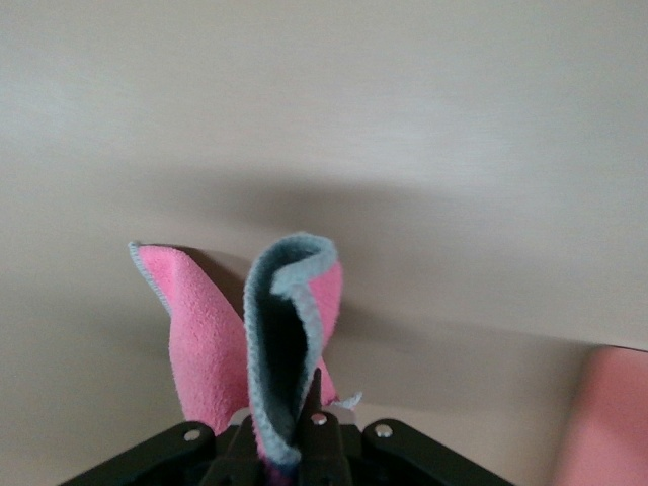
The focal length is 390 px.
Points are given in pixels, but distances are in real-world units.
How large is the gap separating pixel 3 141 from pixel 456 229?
0.316 meters

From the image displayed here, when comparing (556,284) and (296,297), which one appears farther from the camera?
(556,284)

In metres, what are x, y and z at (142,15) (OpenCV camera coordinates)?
(-0.118, -0.146, 0.248)

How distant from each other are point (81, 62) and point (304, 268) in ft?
0.814

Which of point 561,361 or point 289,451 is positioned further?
point 561,361

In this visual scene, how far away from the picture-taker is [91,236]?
0.906 ft

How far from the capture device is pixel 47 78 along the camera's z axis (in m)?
0.262

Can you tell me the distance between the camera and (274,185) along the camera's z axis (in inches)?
10.04

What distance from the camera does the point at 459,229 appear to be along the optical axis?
24.6cm

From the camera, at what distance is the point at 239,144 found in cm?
25.3

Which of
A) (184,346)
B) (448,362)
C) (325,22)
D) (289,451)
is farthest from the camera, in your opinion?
(448,362)

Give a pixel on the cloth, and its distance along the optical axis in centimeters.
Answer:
[258, 333], 10.4 centimeters

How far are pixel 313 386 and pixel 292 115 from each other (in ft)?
0.559

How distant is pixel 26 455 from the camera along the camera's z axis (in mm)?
313

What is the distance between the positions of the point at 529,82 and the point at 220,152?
193mm

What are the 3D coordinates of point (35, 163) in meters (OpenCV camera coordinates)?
(-0.204, -0.057, 0.272)

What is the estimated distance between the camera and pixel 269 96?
246 mm

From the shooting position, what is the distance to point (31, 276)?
28.7 centimetres
